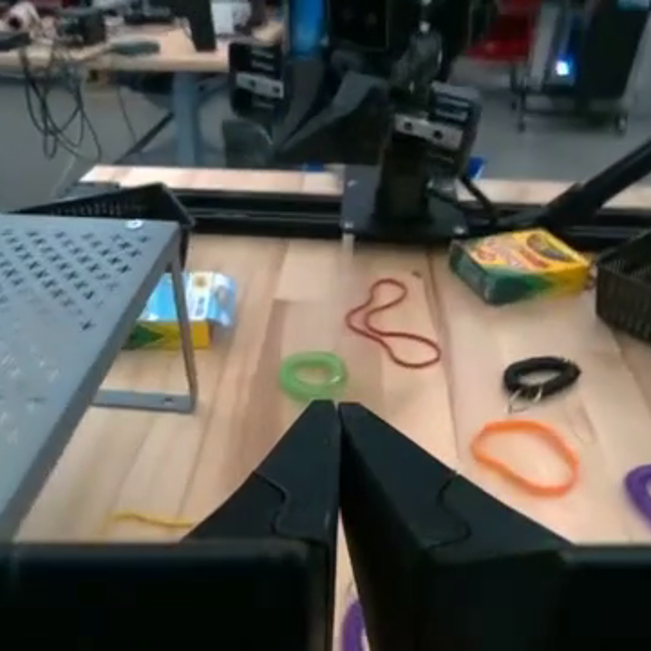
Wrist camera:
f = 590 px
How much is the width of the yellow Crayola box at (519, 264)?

10.9 cm

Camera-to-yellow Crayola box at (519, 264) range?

50.7 cm

